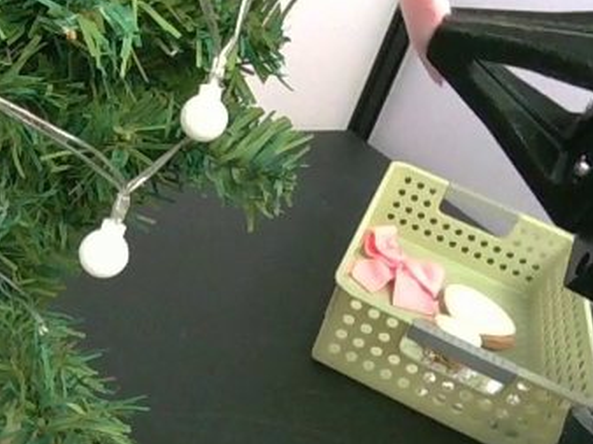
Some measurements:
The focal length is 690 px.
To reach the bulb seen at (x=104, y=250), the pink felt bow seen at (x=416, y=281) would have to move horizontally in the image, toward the left.
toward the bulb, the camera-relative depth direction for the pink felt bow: closer
